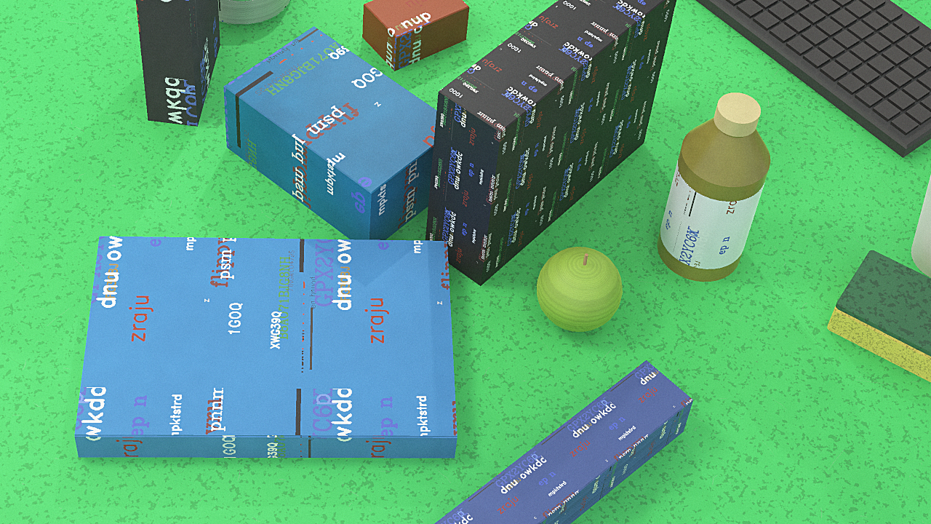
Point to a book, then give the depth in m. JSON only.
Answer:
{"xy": [268, 349], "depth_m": 1.124}

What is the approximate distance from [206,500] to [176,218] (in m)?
0.245

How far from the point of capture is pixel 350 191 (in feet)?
3.884

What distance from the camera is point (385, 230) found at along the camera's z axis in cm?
121.7

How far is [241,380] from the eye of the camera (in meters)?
1.105

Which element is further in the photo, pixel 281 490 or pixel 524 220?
pixel 524 220

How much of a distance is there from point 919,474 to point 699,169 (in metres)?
0.258

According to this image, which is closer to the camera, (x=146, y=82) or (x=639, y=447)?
(x=639, y=447)

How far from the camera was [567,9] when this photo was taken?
1.163 m

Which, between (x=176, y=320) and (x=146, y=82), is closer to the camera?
(x=176, y=320)

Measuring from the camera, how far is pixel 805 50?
1.372m

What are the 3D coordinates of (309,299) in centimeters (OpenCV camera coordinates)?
(-10.9, 2.6, 115.4)

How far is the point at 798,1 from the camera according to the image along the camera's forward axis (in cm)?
141.1

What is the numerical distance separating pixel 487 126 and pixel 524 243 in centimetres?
16.0

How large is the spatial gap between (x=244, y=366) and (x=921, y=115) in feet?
1.948

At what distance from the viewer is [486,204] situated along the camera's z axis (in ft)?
3.740

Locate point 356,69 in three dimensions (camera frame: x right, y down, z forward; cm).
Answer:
(-8.3, -14.5, 124.5)

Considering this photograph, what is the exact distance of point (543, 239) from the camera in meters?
1.239
